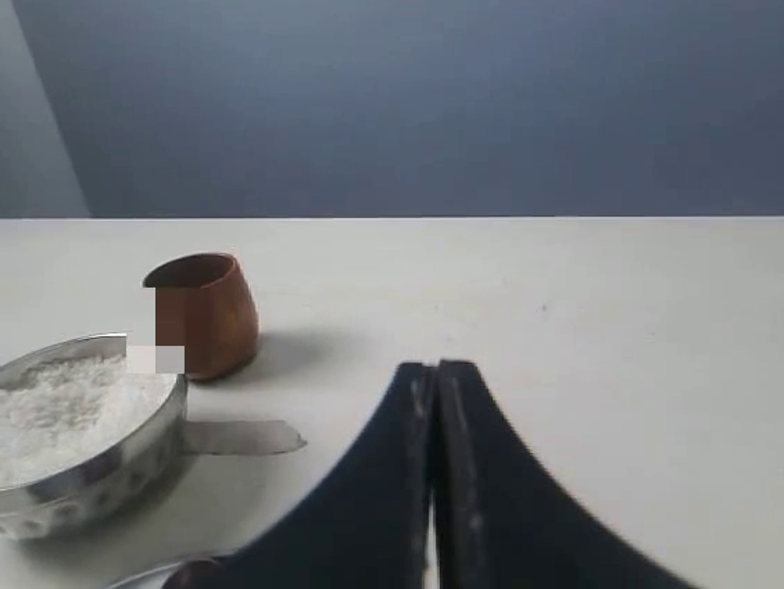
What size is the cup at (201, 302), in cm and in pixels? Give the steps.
Real size ≈ 9.5 cm
Endpoints: (191, 256), (217, 377)
Size in the image = √((217 - 191)² + (377 - 256)²) = 124 px
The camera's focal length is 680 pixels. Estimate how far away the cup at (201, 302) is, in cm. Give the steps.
Distance = focal length × real size / size in the image = 680 × 9.5 / 124 = 52.1 cm
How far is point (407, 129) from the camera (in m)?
0.958
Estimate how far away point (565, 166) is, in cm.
92.7
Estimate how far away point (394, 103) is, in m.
0.946
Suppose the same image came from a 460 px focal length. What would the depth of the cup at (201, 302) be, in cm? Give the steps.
Distance = focal length × real size / size in the image = 460 × 9.5 / 124 = 35.2 cm
